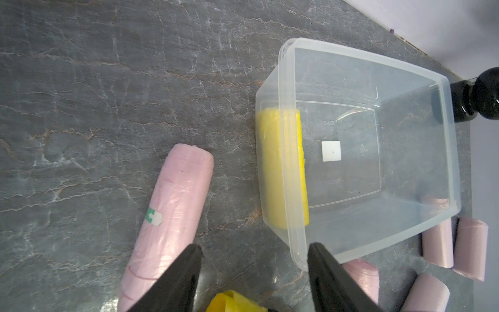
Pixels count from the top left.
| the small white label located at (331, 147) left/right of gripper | right |
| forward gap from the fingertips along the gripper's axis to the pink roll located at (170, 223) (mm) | 45 |
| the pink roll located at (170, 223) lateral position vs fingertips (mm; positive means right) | -68 |
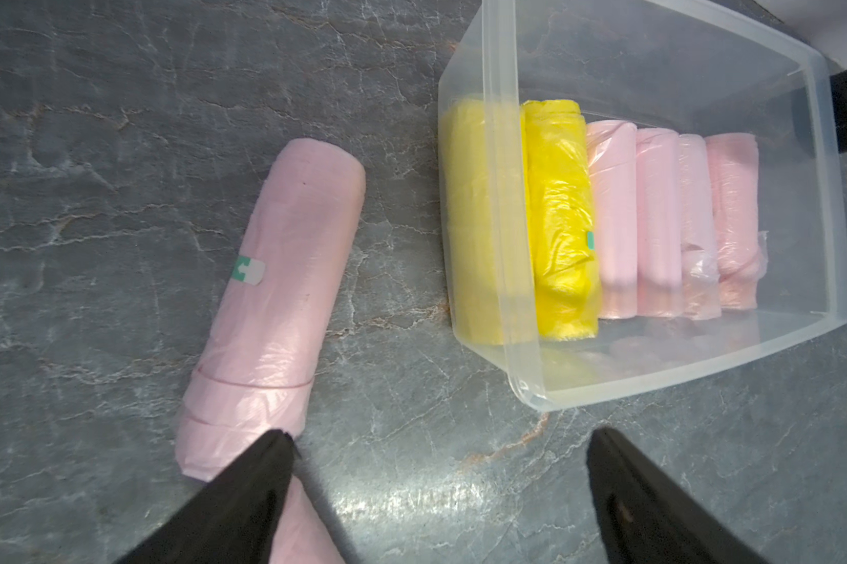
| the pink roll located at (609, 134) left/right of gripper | right |
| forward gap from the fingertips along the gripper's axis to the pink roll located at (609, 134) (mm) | 180 |
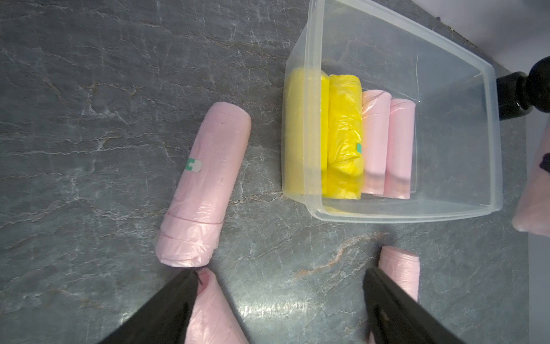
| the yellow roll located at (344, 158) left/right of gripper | right |
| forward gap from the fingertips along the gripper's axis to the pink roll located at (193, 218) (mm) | 65 |
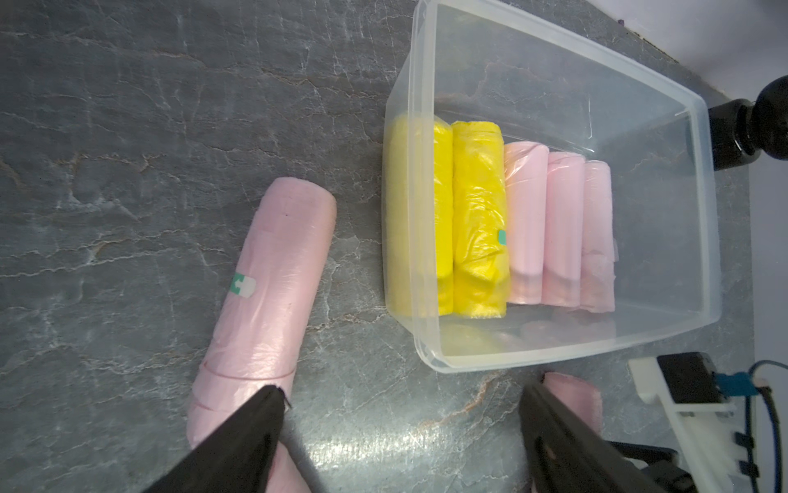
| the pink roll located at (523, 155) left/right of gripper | right |
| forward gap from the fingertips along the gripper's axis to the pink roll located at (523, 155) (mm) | 174 |
